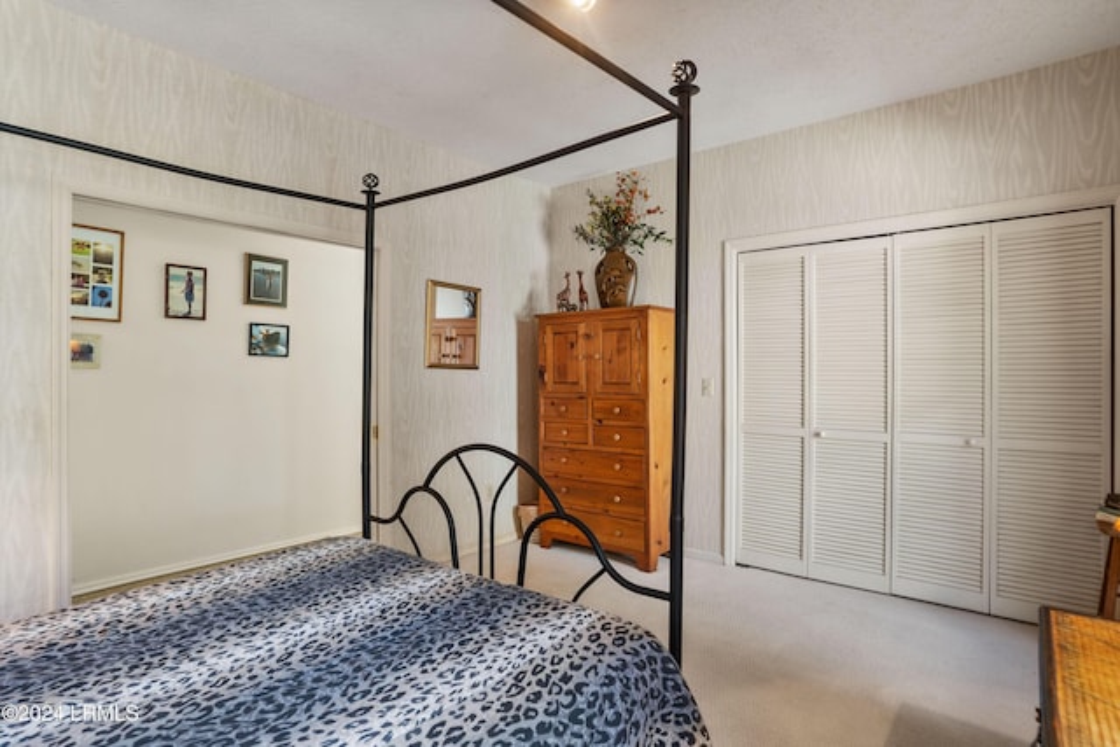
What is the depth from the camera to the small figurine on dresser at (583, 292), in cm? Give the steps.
Edge pixels: (580, 270), (583, 310)
Actual size across the line of sight ≈ 28.2 cm
Size in the image = √((583 - 580)² + (310 - 270)²) = 40 px
Focal length ≈ 580 px
Distance = focal length · actual size / size in the image = 580 · 28.2 / 40 = 408.9 cm
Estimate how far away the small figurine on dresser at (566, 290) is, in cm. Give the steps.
Edge pixels: (565, 271), (571, 311)
Actual size across the line of sight ≈ 27.9 cm
Size in the image = √((571 - 565)² + (311 - 271)²) = 40 px
Distance = focal length · actual size / size in the image = 580 · 27.9 / 40 = 404.6 cm
